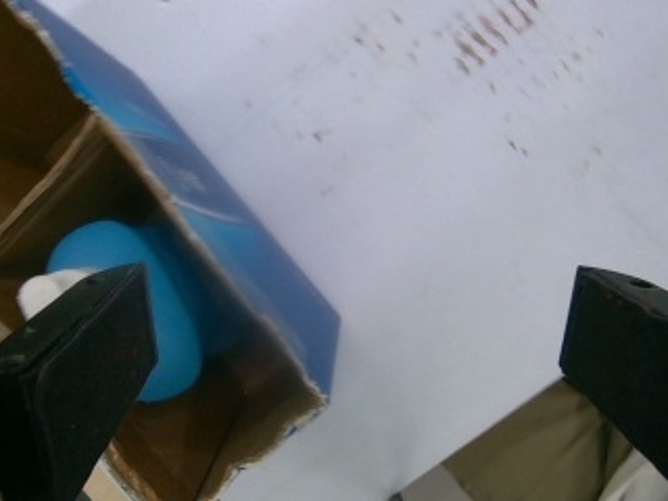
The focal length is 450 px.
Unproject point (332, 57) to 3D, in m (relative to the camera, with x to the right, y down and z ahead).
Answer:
(-0.001, -0.142, 0.332)

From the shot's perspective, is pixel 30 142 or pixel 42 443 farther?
pixel 30 142

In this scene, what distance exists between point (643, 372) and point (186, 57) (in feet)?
1.131

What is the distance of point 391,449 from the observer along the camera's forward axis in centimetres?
34.9

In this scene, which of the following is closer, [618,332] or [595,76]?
[618,332]

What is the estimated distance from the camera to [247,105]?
13.19 inches

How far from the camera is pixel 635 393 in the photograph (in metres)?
0.080

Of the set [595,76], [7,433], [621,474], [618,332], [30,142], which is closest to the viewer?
[7,433]

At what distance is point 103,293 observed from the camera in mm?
81

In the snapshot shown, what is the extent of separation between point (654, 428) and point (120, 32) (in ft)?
1.262

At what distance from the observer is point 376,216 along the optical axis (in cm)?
34.0

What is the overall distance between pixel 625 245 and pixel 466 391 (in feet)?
0.517

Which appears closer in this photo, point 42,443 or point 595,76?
point 42,443

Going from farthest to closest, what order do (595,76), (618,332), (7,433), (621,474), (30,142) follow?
(621,474)
(595,76)
(30,142)
(618,332)
(7,433)

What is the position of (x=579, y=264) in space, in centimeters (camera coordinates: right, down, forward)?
(17.9, 1.0, 34.0)

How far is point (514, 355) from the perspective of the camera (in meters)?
0.345

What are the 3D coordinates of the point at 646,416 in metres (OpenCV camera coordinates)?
(0.052, 0.028, 0.078)

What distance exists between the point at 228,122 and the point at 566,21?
258 millimetres

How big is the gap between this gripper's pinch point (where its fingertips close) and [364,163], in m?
0.235

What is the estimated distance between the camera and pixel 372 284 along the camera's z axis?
342mm

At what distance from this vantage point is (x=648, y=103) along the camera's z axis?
340 mm

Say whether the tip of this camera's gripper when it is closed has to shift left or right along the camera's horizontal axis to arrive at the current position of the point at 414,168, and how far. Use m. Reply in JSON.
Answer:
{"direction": "right", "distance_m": 0.055}

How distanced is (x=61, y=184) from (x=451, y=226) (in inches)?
9.99

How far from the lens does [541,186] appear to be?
1.111 feet

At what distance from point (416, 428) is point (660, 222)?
23.5 centimetres

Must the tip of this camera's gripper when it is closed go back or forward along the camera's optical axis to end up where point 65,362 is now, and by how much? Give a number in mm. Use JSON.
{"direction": "back", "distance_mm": 50}

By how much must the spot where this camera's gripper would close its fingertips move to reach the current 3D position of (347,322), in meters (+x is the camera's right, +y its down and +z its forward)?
(0.006, 0.046, 0.228)
